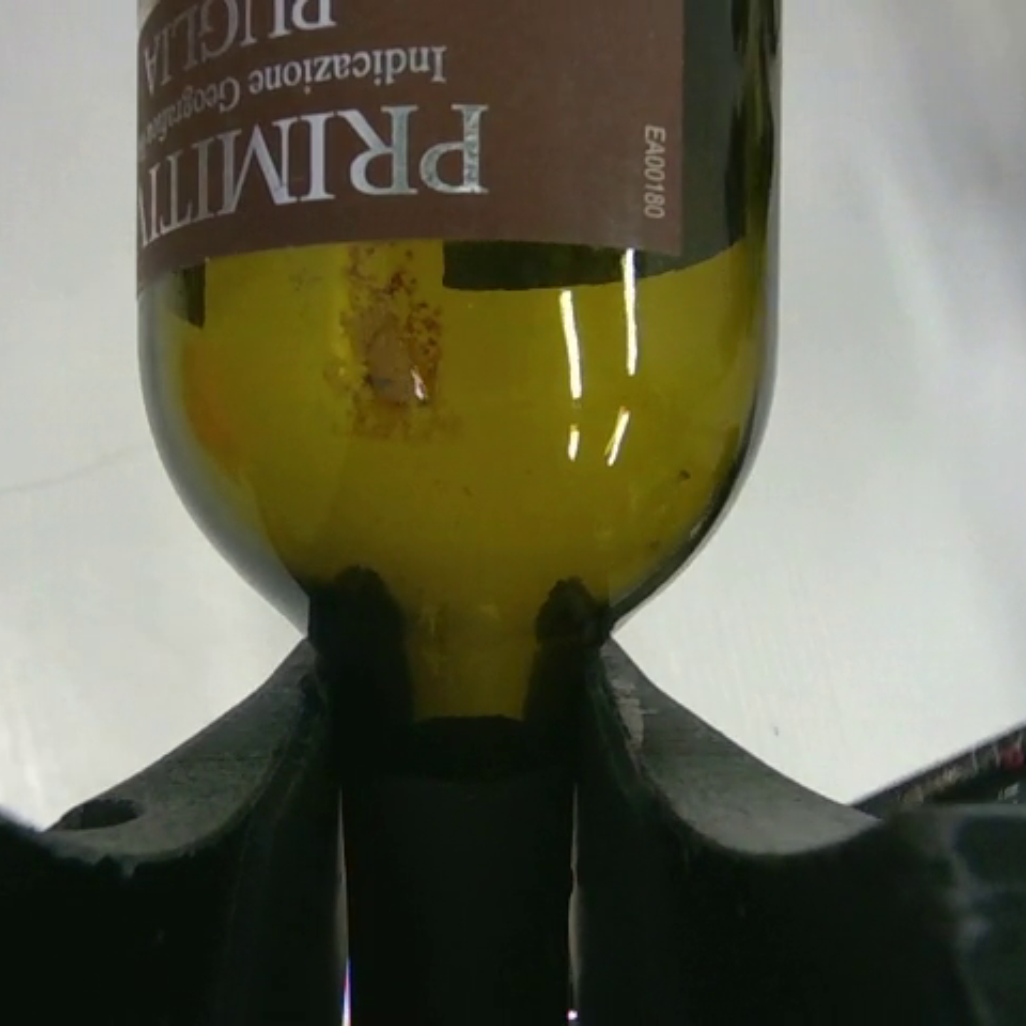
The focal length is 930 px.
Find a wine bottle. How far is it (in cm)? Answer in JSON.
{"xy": [456, 182], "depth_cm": 8.8}
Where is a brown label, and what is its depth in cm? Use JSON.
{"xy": [349, 118], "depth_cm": 8.8}
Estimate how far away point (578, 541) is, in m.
0.098
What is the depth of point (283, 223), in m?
0.092
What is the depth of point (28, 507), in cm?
27.0
